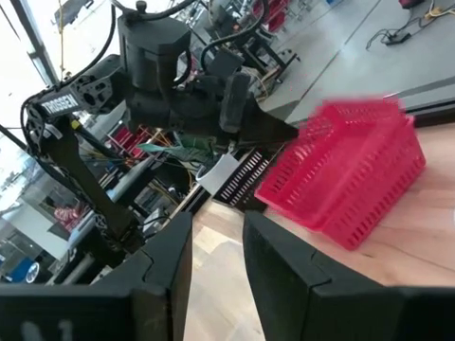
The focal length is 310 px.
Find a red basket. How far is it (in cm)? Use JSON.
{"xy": [361, 173], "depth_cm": 29.3}
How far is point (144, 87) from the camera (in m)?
0.352
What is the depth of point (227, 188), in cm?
60.9
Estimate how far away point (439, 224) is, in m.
0.260
